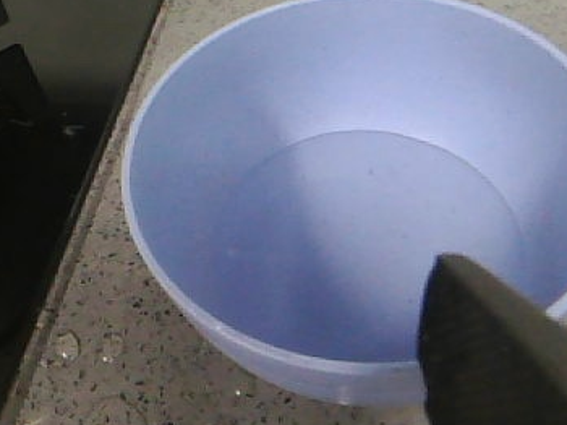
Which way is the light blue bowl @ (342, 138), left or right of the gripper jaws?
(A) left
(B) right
(B)
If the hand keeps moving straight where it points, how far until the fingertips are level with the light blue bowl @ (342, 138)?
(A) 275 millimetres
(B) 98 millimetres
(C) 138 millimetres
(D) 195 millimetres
(D)
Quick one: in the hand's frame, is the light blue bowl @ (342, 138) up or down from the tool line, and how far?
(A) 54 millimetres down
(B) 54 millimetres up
(A)
